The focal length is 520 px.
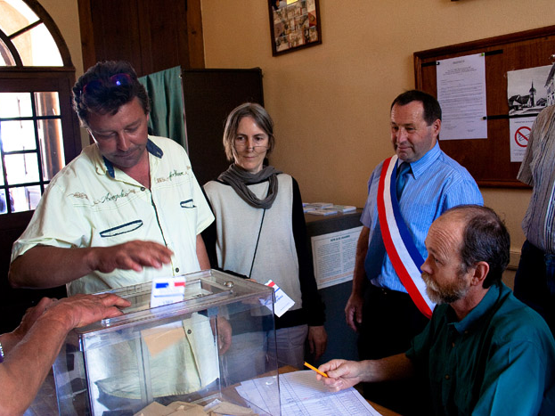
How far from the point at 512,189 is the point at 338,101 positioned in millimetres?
1245

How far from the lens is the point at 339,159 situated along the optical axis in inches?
128

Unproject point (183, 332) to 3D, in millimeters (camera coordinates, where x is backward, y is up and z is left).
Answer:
(-1147, -275, 206)

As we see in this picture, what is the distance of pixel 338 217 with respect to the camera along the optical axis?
2.72m

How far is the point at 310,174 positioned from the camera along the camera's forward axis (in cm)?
352

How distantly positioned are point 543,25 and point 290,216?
1.32 metres

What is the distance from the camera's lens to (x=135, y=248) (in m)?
1.12

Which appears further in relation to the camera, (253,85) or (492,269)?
(253,85)

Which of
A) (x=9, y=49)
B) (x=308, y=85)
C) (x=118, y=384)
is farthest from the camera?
(x=9, y=49)

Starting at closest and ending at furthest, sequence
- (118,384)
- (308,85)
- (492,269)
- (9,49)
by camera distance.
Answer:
(118,384), (492,269), (308,85), (9,49)

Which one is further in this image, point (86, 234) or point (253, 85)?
point (253, 85)

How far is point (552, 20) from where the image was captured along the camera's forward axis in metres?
2.12

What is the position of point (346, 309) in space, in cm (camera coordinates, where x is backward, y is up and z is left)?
(-234, -46, -31)

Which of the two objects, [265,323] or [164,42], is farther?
[164,42]

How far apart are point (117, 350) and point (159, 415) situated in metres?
0.17

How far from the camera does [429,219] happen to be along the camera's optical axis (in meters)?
1.94

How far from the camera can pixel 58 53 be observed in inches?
166

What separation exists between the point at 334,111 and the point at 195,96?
965 millimetres

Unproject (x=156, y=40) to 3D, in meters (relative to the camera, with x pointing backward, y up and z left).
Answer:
(-4.31, 1.39, 1.00)

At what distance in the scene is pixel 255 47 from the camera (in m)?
3.86

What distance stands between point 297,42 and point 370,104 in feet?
2.59

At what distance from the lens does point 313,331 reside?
208 cm

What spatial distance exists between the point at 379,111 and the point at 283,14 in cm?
110
